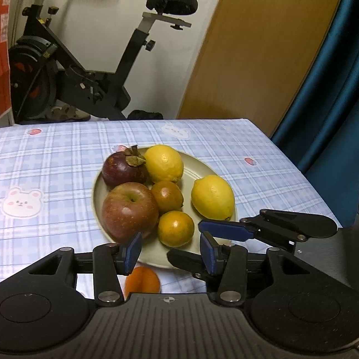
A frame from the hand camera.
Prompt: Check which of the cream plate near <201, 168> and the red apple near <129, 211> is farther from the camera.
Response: cream plate

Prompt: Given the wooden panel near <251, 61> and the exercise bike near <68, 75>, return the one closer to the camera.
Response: wooden panel

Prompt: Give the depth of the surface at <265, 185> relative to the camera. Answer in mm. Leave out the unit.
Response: 381

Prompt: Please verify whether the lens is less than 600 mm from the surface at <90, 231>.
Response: yes

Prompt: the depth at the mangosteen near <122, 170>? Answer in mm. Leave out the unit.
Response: 231

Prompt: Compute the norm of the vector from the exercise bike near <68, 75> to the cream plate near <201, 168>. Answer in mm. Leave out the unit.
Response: 640

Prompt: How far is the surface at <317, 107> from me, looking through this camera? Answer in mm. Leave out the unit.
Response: 492

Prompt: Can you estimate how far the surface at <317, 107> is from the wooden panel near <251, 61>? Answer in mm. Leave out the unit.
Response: 241

